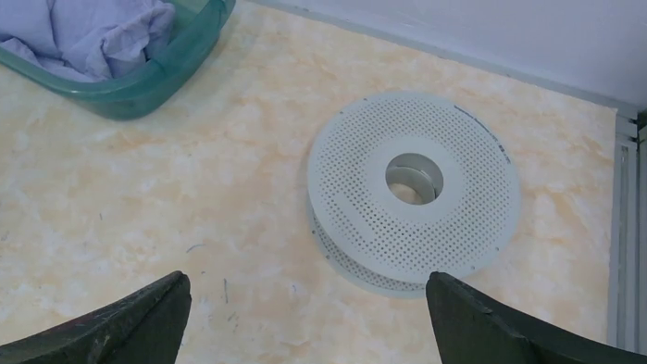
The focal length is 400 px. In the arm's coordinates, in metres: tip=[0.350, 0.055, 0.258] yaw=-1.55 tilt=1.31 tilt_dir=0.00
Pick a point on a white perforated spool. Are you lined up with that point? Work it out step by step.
White perforated spool: pixel (395, 238)
Spot straight below the gripper: (296, 358)
Error right in the picture: about 0.081 m
Error up in the picture: about 0.092 m
Picture right, in the arm's axes = (cos(yaw), sin(yaw)) = (cos(-1.55), sin(-1.55)) = (0.021, -1.000)
Picture up, in the arm's axes = (-sin(yaw), cos(yaw)) = (1.000, 0.021)
Move = error right * picture right + error up * picture up = 0.081 * (0.021, -1.000) + 0.092 * (1.000, 0.021) = (0.094, -0.079) m
Goal = tip + move = (0.350, 0.055) + (0.094, -0.079) = (0.444, -0.024) m
Length of the move = sqrt(0.094^2 + (-0.079)^2) = 0.123 m
Lined up (within 0.02 m)? 0.123 >= 0.02, so no
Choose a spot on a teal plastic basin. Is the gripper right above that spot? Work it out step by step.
Teal plastic basin: pixel (126, 97)
Spot straight below the gripper: (296, 358)
Error right in the picture: about -0.169 m
Error up in the picture: about 0.225 m
Picture right, in the arm's axes = (cos(yaw), sin(yaw)) = (cos(-1.55), sin(-1.55)) = (0.021, -1.000)
Picture up, in the arm's axes = (-sin(yaw), cos(yaw)) = (1.000, 0.021)
Move = error right * picture right + error up * picture up = -0.169 * (0.021, -1.000) + 0.225 * (1.000, 0.021) = (0.221, 0.174) m
Goal = tip + move = (0.350, 0.055) + (0.221, 0.174) = (0.571, 0.229) m
Length of the move = sqrt(0.221^2 + 0.174^2) = 0.281 m
Lined up (within 0.02 m)? 0.281 >= 0.02, so no
